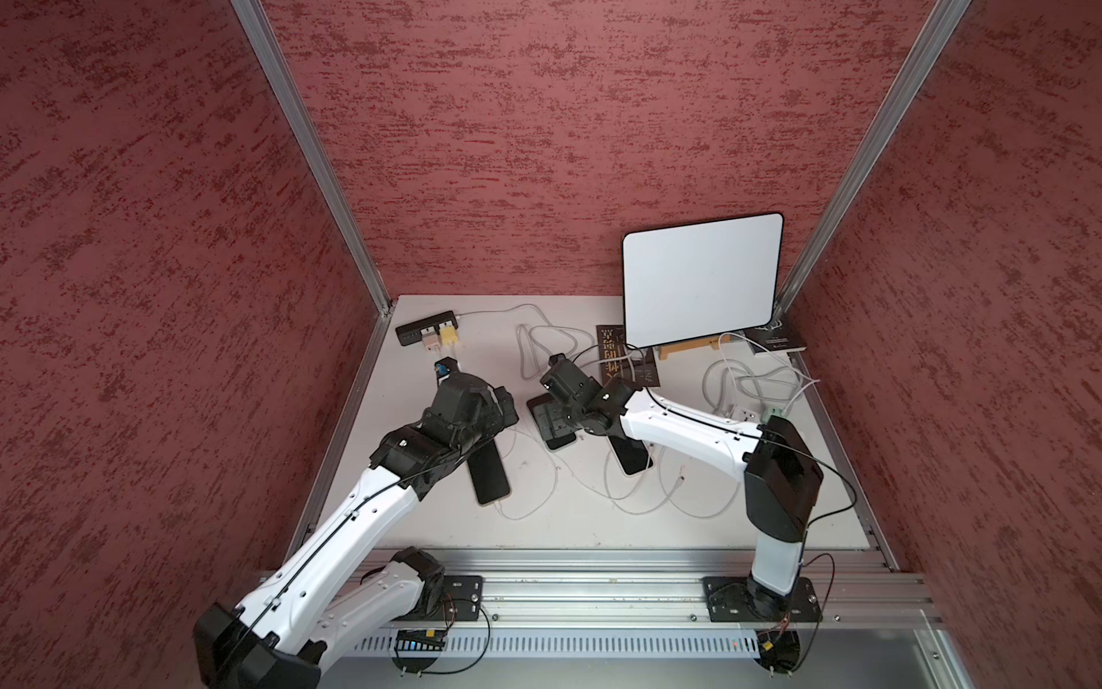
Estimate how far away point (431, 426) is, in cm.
56.1
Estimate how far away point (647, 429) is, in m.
0.577
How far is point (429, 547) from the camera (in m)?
0.815
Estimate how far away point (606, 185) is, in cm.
97.9
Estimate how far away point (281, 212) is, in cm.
82.3
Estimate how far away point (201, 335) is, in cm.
64.2
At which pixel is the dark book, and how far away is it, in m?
(614, 354), 1.098 m
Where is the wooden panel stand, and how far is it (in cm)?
(664, 352), 108.2 cm
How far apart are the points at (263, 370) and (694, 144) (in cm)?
97.9
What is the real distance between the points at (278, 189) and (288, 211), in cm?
4.3
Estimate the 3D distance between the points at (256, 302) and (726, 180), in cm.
100.8
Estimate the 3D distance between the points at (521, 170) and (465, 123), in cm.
15.0
